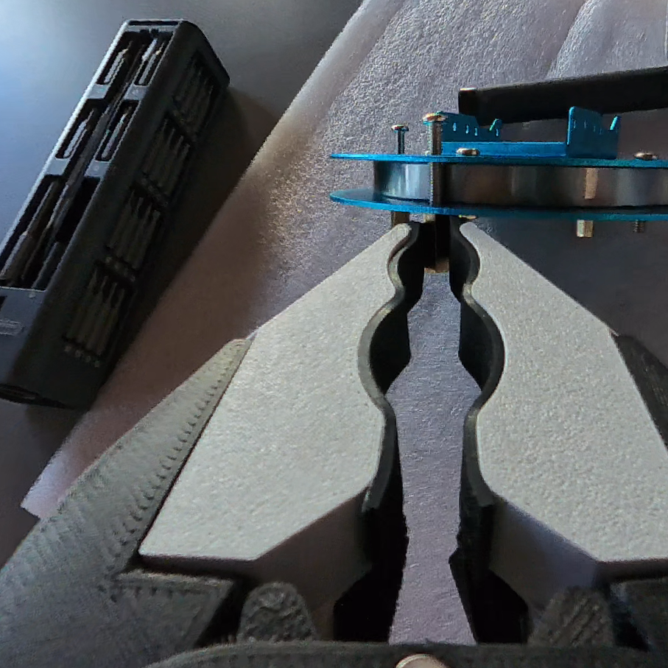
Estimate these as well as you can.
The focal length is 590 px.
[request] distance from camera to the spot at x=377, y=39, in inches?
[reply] 11.0 in or so.
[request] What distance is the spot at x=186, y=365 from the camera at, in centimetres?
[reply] 24.6 cm or so.
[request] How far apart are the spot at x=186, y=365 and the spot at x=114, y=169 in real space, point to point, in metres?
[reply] My estimate is 0.081 m.
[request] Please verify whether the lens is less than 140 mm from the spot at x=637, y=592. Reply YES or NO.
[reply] YES
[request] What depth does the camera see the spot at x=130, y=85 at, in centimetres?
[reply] Around 26.2 cm.
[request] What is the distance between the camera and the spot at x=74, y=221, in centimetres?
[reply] 24.6 cm from the camera.
